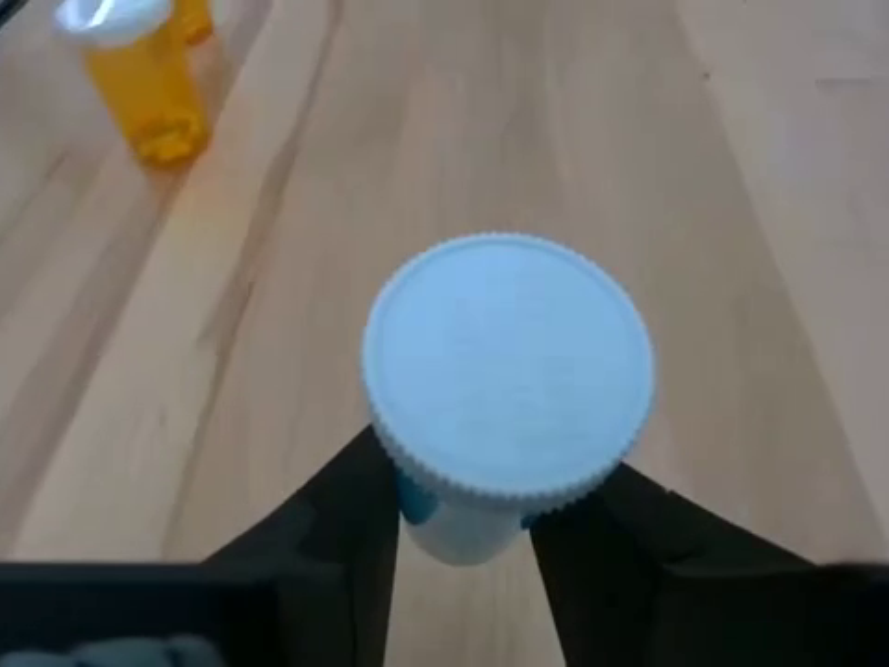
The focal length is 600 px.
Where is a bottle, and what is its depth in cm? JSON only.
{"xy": [150, 93], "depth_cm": 25.2}
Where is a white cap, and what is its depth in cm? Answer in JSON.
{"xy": [510, 380], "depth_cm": 5.2}
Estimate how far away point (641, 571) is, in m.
0.061
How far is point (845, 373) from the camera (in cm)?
17.9
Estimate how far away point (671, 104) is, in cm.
27.0
